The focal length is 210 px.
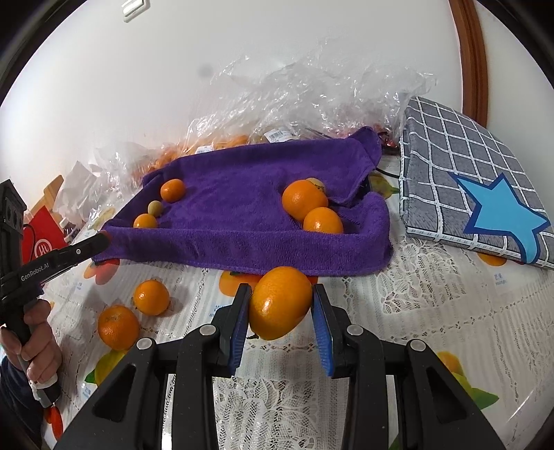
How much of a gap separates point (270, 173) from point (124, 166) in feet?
1.107

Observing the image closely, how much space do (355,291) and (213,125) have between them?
1.392ft

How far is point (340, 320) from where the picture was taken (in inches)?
3.33

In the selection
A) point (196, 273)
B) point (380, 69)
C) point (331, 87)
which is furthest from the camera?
point (331, 87)

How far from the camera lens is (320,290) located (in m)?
0.105

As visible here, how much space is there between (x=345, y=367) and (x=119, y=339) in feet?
0.548

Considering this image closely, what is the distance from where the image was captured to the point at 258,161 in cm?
32.7

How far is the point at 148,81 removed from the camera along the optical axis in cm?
36.9

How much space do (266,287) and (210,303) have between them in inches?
3.26

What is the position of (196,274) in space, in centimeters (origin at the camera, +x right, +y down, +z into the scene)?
(-8.0, 3.7, 18.7)

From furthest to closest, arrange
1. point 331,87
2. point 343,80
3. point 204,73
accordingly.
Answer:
point 204,73 > point 331,87 > point 343,80

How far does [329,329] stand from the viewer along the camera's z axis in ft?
0.253

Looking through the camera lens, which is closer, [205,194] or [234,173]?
[205,194]

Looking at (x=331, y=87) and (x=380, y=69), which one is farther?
(x=331, y=87)

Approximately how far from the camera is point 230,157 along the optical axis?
0.337 metres

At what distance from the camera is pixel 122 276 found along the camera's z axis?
20.2cm

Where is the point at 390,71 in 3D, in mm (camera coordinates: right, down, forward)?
(167, -252, 222)

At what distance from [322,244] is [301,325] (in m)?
0.058

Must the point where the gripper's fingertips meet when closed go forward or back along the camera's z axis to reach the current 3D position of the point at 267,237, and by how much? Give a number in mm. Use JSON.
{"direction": "forward", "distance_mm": 25}

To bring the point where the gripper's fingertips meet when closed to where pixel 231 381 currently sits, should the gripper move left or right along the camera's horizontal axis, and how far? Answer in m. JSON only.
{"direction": "left", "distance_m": 0.034}

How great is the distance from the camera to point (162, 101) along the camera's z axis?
1.350 ft

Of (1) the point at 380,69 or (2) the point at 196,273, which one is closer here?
(2) the point at 196,273

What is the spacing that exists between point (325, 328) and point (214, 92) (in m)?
0.475

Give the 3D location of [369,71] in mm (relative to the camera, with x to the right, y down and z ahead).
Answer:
(129, -239, 222)

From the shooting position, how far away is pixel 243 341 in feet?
0.273

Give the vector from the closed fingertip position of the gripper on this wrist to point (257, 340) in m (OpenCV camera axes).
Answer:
(-0.017, 0.036, 0.004)

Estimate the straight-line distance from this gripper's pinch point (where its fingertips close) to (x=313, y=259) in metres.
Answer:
0.037
